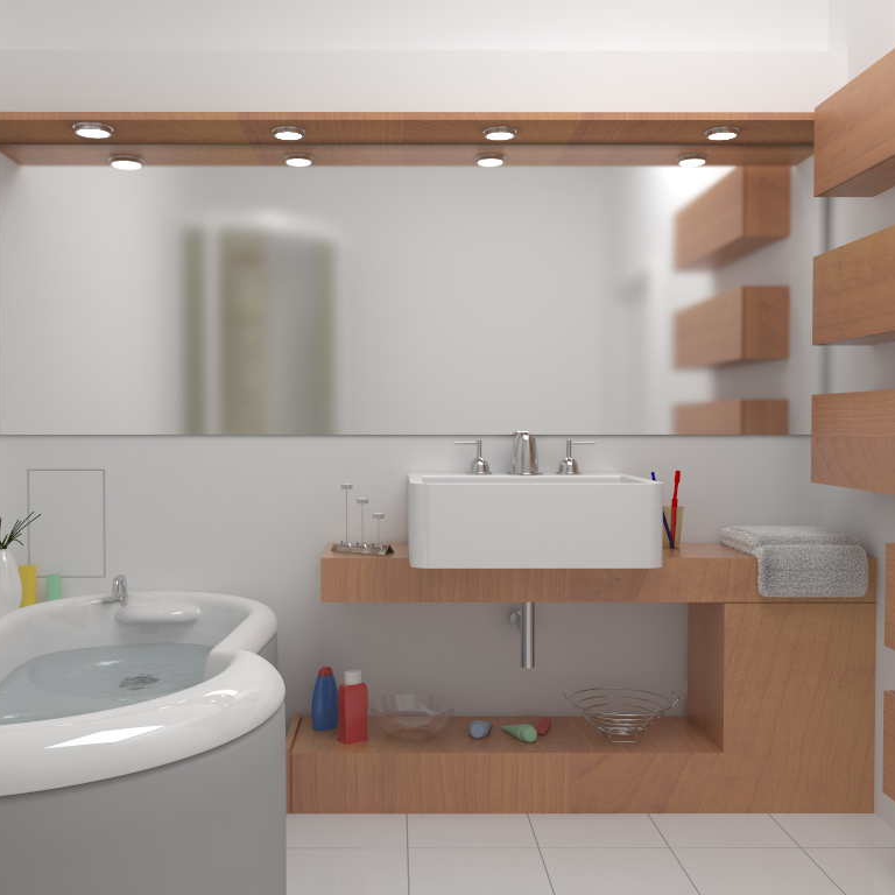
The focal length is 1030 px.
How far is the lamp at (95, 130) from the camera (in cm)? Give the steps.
Endpoints: (72, 127), (113, 130)
Actual size ≈ 11.9 cm
Size in pixels = √((113 - 72)² + (130 - 127)²) = 41 px
Depth = focal length · actual size / size in pixels = 1030 · 11.9 / 41 = 299.0 cm
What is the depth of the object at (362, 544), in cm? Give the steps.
Endpoints: (349, 483), (349, 553)
Actual size ≈ 19.9 cm
Size in pixels = 553 - 483 = 70 px
Depth = focal length · actual size / size in pixels = 1030 · 19.9 / 70 = 292.8 cm
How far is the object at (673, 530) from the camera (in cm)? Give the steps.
Endpoints: (672, 506), (674, 548)
Actual size ≈ 12.4 cm
Size in pixels = √((674 - 672)² + (548 - 506)²) = 42 px
Depth = focal length · actual size / size in pixels = 1030 · 12.4 / 42 = 304.1 cm
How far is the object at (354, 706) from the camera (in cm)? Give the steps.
Endpoints: (352, 670), (352, 743)
Actual size ≈ 20.8 cm
Size in pixels = 743 - 670 = 73 px
Depth = focal length · actual size / size in pixels = 1030 · 20.8 / 73 = 293.5 cm
